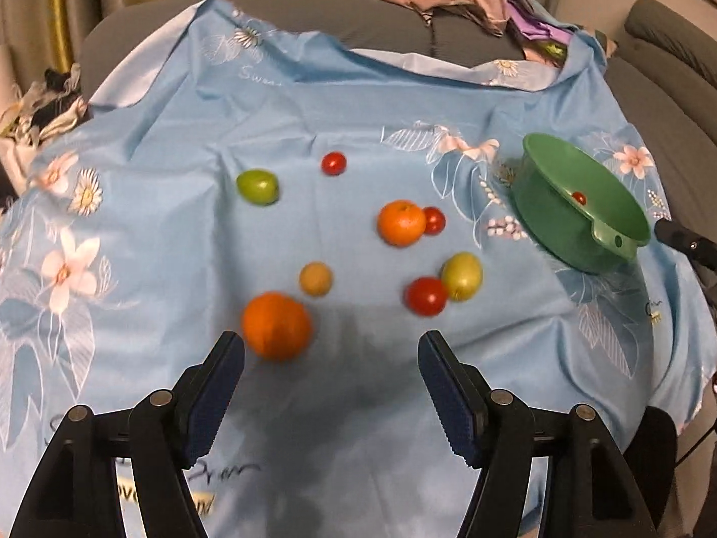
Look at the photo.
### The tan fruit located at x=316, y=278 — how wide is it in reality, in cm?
2.4

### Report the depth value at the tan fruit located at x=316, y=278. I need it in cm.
22.5

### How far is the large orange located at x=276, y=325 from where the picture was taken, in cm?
17.7

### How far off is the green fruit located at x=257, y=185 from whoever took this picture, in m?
0.279

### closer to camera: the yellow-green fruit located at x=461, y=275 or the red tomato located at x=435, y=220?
yellow-green fruit

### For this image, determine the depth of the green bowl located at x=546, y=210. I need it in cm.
26.3

